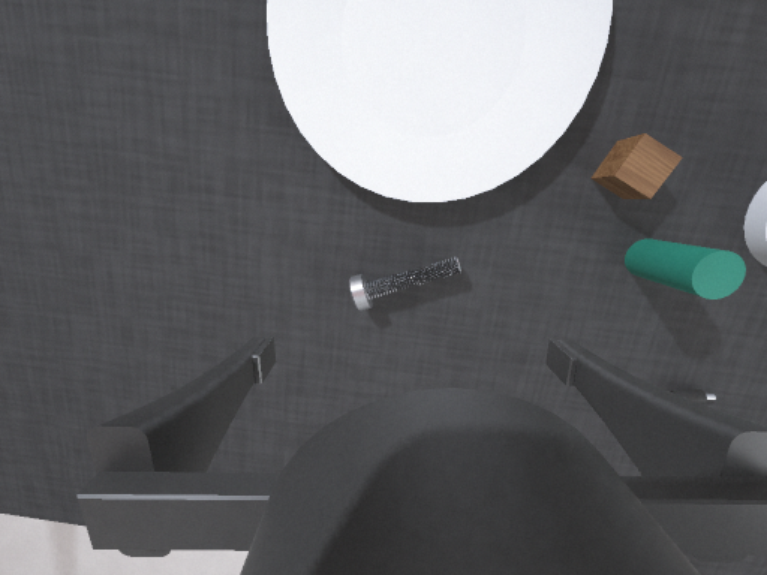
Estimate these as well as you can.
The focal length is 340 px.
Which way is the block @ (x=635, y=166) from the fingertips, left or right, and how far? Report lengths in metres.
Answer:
0.166 m right, roughly.
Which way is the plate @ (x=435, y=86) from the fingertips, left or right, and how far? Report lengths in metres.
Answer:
0.028 m right, roughly.
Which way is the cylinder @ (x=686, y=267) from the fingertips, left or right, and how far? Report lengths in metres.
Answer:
0.188 m right, roughly.
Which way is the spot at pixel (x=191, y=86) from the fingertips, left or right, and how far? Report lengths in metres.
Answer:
0.166 m left, roughly.
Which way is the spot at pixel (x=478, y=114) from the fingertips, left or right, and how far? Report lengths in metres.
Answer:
0.062 m right, roughly.
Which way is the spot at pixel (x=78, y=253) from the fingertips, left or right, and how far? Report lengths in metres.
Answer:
0.293 m left, roughly.
